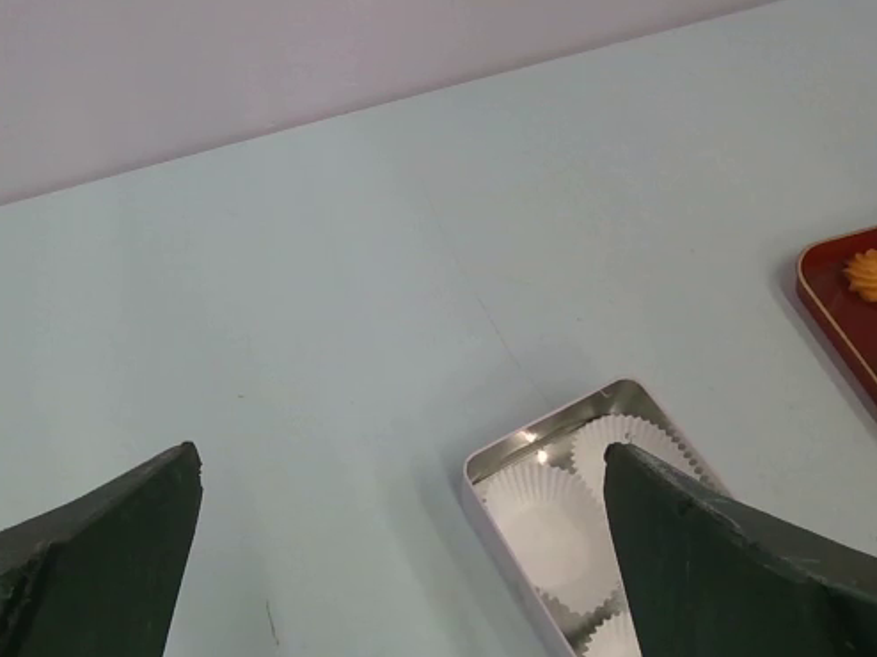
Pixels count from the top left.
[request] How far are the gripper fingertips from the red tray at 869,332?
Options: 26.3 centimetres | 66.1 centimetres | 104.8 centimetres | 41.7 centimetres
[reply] 41.7 centimetres
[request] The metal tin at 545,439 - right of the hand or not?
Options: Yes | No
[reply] Yes
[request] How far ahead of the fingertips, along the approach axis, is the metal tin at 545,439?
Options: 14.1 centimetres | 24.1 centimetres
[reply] 14.1 centimetres
